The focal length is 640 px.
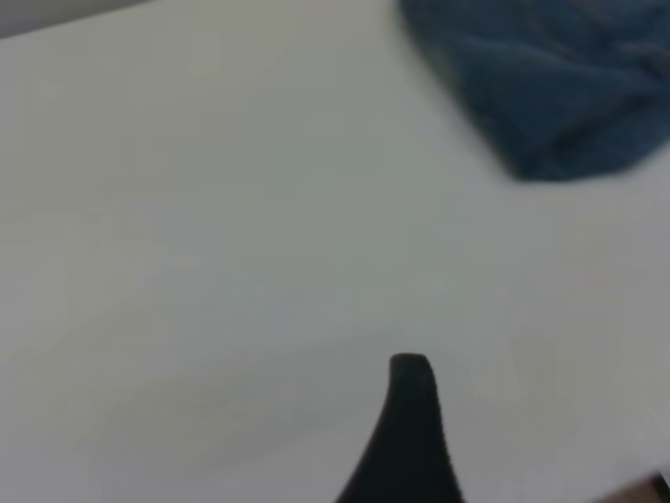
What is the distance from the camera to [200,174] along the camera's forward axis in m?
0.55

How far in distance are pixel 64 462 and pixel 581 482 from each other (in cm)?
33.4

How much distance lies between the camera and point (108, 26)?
0.64m

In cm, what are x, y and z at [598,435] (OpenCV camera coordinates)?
(17.2, 11.9, 43.5)

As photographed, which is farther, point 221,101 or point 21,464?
point 221,101

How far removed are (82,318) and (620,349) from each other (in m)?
0.39

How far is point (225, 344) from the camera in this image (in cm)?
46.3

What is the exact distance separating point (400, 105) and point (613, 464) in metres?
0.35

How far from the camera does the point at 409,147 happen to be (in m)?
0.56

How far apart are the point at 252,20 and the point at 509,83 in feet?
0.87

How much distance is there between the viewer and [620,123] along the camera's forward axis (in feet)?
1.82

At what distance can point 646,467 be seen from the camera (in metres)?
0.42

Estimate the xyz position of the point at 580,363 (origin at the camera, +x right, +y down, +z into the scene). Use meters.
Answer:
(0.170, 0.074, 0.462)

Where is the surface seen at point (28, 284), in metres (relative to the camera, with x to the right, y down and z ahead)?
(-0.235, 0.019, 0.486)

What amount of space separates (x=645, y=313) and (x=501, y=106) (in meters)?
0.21

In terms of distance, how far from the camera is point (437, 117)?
0.58 meters

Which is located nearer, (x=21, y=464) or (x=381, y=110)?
(x=21, y=464)

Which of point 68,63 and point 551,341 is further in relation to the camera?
point 68,63

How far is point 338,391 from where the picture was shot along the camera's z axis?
446 millimetres

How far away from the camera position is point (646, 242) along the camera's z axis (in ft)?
1.70

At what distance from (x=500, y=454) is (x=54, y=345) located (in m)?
0.32
